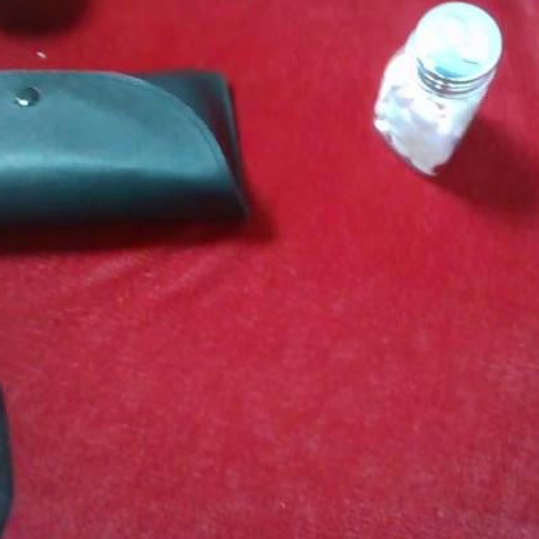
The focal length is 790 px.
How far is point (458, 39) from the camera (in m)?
0.29
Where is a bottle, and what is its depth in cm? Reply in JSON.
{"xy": [437, 80], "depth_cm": 28.8}
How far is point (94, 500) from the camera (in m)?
0.33
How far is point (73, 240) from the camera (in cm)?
35.4
